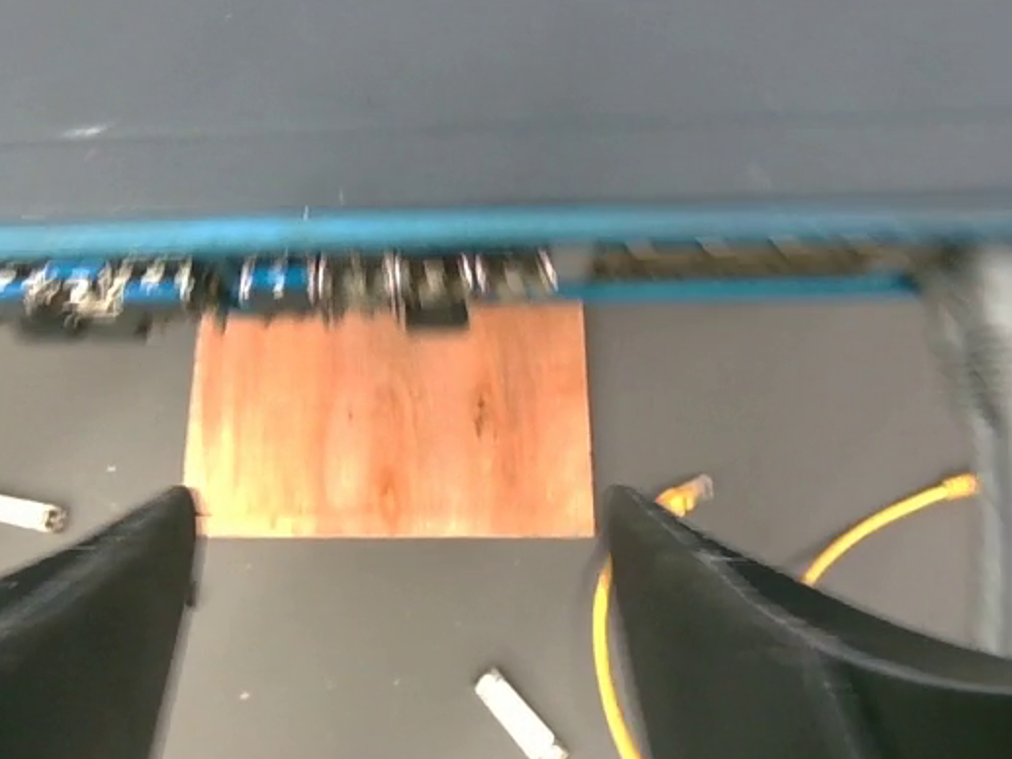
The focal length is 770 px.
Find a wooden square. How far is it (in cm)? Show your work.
Location: (363, 427)
Endpoints: (190, 420), (588, 420)
Span in the image = 588 − 190 = 398 px
Physical span ≈ 22.1 cm
Depth = focal length × physical span / span in the image = 770 × 22.1 / 398 = 42.8 cm
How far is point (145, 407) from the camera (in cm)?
44.7
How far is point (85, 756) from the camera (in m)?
0.098
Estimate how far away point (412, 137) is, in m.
0.137
